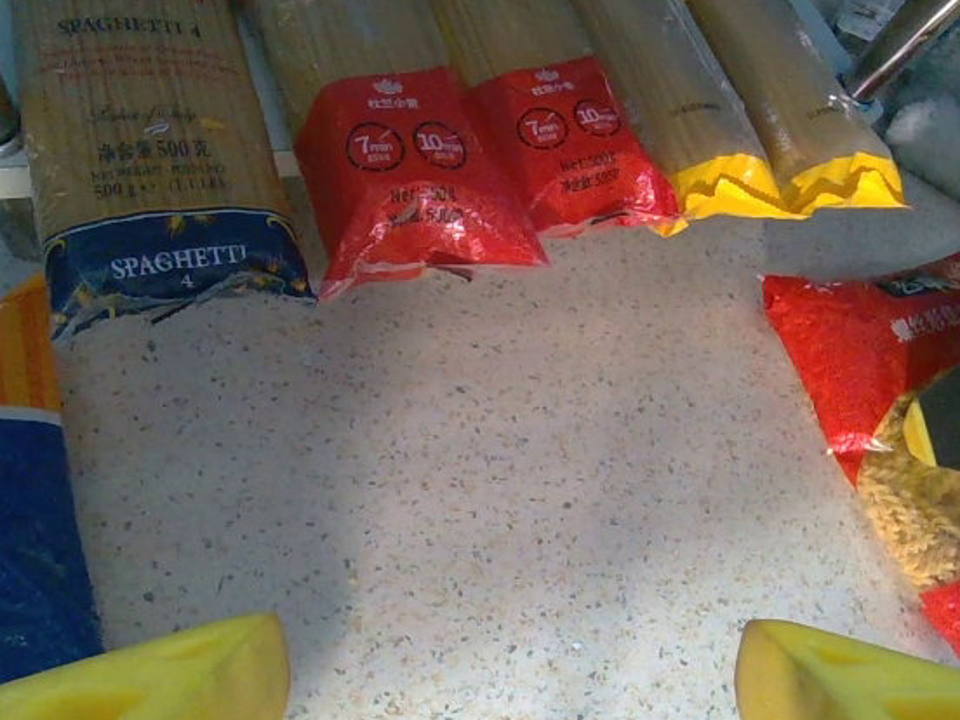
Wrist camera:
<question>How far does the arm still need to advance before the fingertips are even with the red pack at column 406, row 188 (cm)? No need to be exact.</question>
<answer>17</answer>
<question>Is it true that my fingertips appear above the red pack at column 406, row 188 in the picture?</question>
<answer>no</answer>
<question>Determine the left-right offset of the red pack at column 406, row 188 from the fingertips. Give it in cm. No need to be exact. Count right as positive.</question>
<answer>-4</answer>
